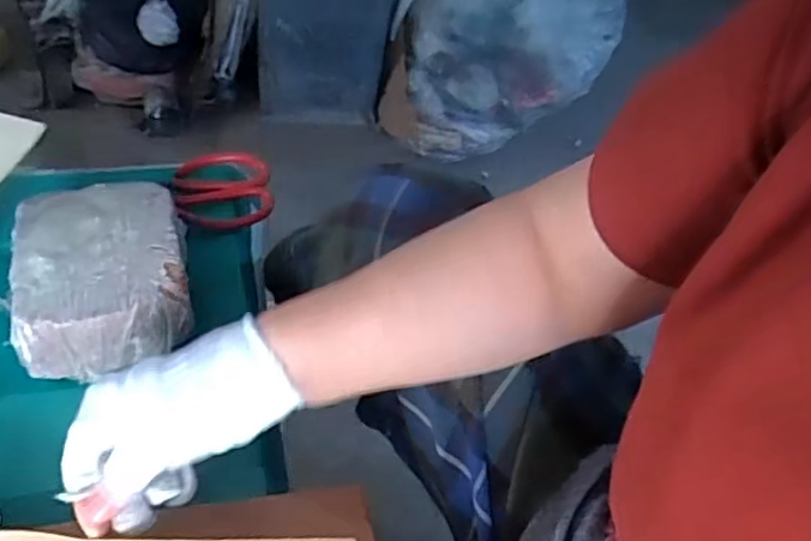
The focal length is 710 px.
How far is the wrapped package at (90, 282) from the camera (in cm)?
52.4
